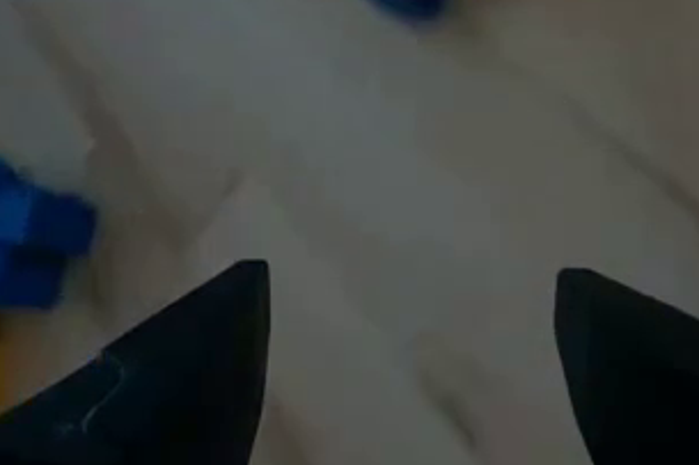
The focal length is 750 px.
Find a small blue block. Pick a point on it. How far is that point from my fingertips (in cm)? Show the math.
Where the fingertips would meet: at (423, 288), depth ≈ 10.9 cm
Small blue block: at (46, 223), depth ≈ 29.9 cm
Ahead = object depth - fingertip depth = 29.9 - 10.9 = 19.0 cm
Right of the fingertips ≈ -13.3 cm
Down from the fingertips ≈ 0.6 cm
Total distance = sqrt(ahead^2 + right^2 + down^2) = sqrt(19.0^2 + (-13.3)^2 + 0.6^2) = 23.2 cm
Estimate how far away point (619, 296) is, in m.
0.092
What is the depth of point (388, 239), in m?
0.240
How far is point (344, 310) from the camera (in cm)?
24.2
